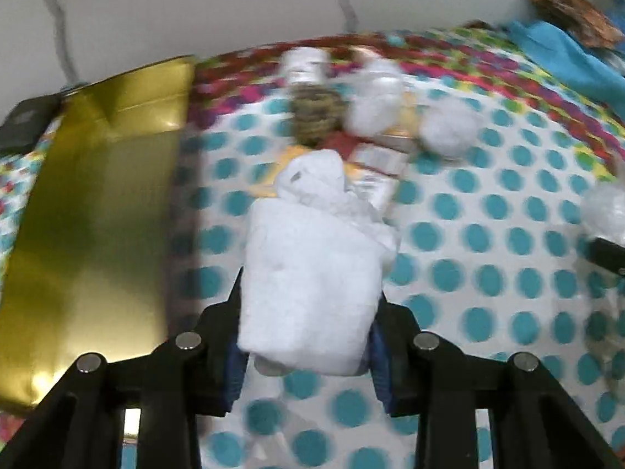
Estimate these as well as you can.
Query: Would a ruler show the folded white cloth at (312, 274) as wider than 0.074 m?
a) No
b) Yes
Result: a)
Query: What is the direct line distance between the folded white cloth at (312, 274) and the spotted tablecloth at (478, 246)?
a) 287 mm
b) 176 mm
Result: b)
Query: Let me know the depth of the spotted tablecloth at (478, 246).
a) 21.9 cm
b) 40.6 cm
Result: a)
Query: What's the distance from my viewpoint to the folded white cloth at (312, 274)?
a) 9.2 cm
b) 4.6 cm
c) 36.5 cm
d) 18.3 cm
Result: a)
